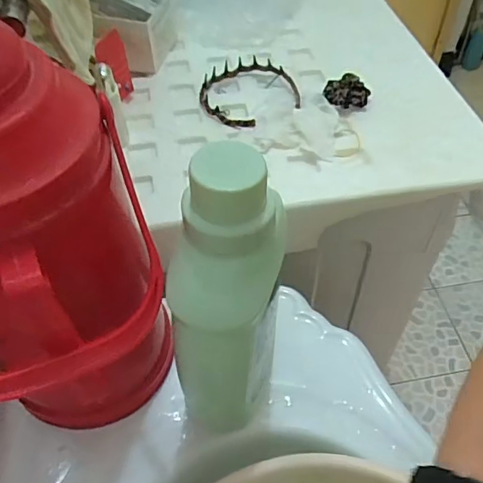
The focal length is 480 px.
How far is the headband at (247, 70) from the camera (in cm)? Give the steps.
Edges: (199, 94), (300, 95)
Real size ≈ 15.2 cm
Size in pixels = √((300 - 199)² + (95 - 94)²) = 101 px
Distance from the camera = focal length × real size / size in pixels = 480 × 15.2 / 101 = 72.2 cm
